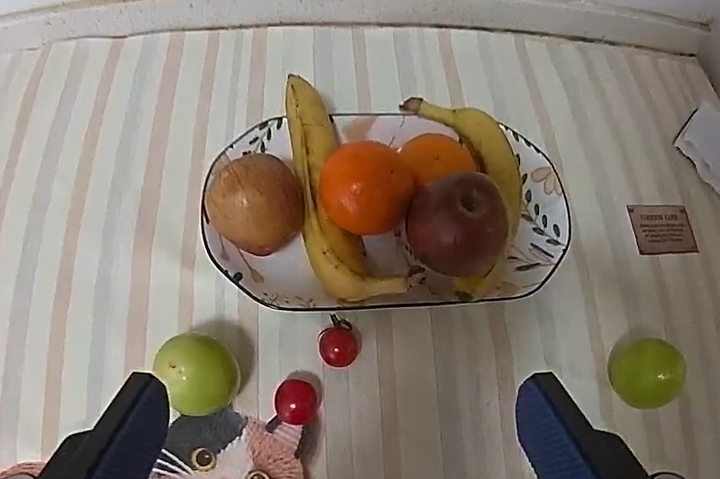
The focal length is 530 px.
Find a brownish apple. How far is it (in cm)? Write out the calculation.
Position in the image: (253, 204)
Edge pixels: (249, 254), (260, 151)
Size in the image = √((260 - 249)² + (254 - 151)²) = 104 px
True size ≈ 6.7 cm
Distance from the camera = focal length × true size / size in the image = 530 × 6.7 / 104 = 34.1 cm
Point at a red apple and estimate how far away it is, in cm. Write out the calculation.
Position in the image: (457, 223)
Edge pixels: (457, 172), (457, 278)
Size in the image = 278 - 172 = 106 px
True size ≈ 6.5 cm
Distance from the camera = focal length × true size / size in the image = 530 × 6.5 / 106 = 32.5 cm
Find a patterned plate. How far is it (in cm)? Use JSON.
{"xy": [551, 223], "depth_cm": 39.4}
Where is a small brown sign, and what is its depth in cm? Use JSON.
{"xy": [664, 230], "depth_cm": 42.4}
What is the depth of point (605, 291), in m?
0.395
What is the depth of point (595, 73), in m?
0.500
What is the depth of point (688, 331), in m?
0.383
